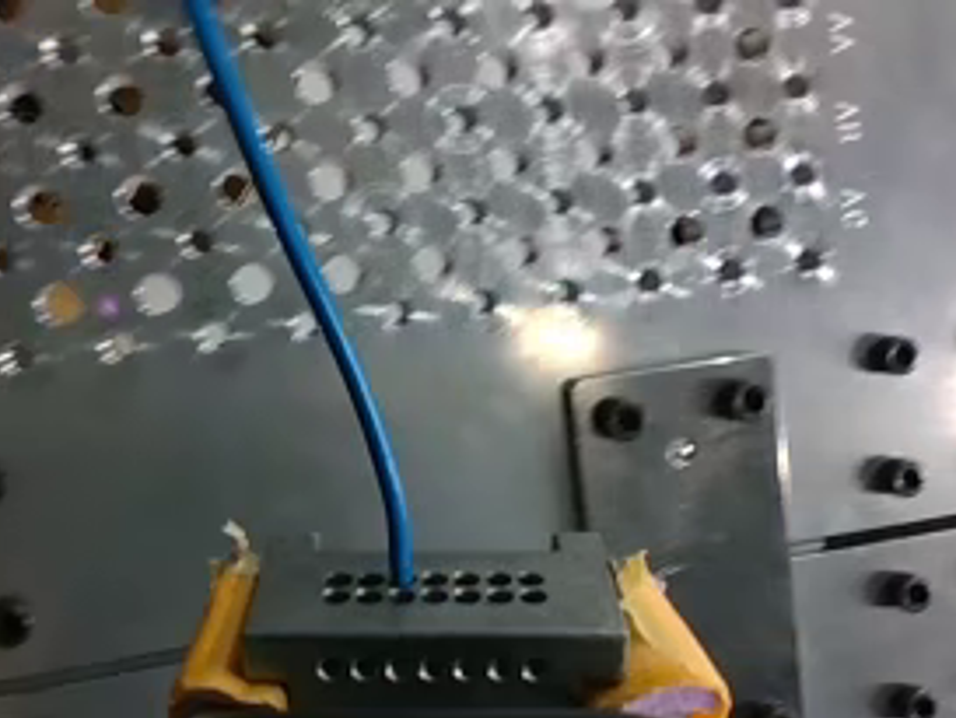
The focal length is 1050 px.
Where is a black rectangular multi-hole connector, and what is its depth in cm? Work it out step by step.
Pixel: (499, 635)
Edge pixels: (250, 621), (621, 621)
Apparent span = 621 - 250 = 371 px
Real span ≈ 4.0 cm
Distance from the camera = focal length * real span / apparent span = 1050 * 4.0 / 371 = 11.3 cm
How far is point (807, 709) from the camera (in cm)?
26.7
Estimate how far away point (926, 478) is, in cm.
26.5
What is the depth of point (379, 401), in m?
0.235
